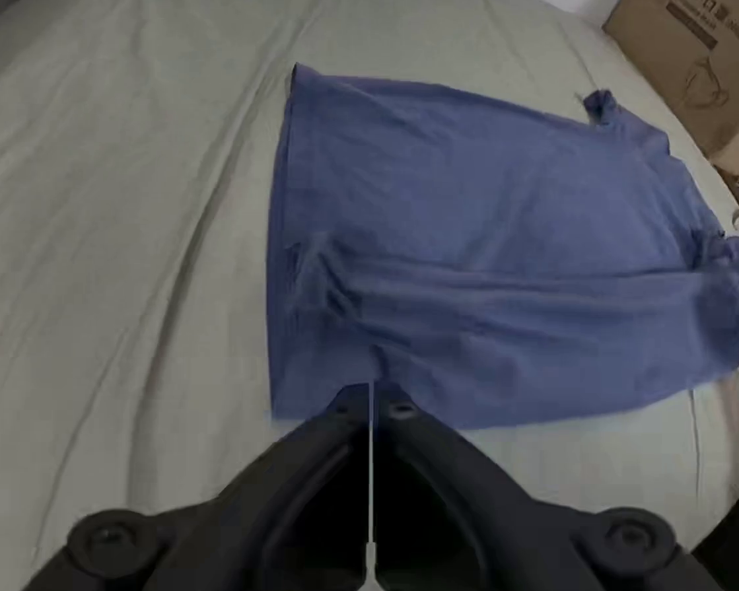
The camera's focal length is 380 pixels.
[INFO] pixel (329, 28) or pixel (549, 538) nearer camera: pixel (549, 538)
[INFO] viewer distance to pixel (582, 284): 12.3 inches
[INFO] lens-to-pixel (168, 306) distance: 8.8 inches
